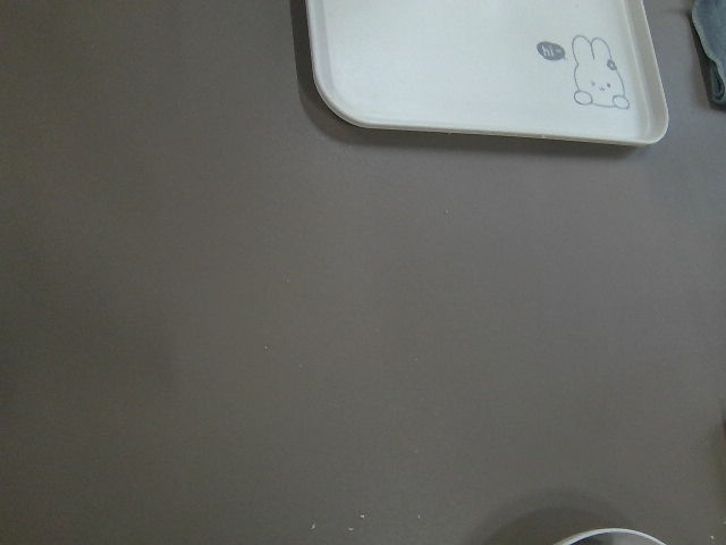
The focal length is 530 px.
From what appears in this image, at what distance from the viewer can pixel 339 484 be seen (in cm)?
24.3

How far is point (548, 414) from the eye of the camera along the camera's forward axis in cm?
29.0

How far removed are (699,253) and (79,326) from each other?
0.370 m

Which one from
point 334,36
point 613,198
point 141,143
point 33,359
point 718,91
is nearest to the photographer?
point 33,359

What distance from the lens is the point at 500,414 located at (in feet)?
0.916

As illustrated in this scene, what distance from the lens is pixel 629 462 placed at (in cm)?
30.6

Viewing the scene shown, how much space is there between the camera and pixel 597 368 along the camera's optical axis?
308 mm

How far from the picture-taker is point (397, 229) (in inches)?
10.76

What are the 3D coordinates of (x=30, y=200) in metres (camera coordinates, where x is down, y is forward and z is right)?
(-0.031, 0.214, -0.136)

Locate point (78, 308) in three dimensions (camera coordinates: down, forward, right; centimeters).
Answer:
(1.3, 21.5, -11.6)

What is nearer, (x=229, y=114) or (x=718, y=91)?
(x=229, y=114)

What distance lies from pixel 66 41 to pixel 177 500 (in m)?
0.202

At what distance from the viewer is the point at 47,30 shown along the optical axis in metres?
0.226

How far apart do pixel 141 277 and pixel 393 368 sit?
12.4 centimetres

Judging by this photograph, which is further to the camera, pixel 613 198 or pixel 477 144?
pixel 613 198

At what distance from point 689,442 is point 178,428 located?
0.986 ft

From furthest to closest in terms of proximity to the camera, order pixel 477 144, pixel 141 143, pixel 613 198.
pixel 613 198 → pixel 477 144 → pixel 141 143

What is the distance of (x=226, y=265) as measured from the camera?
0.239 metres

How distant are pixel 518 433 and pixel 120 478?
0.635 feet

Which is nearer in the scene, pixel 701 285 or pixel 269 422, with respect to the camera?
pixel 269 422

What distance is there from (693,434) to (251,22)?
1.151 ft

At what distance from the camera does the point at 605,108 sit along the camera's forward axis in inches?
13.46

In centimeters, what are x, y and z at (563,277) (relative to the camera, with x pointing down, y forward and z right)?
(0.1, 30.9, 11.7)
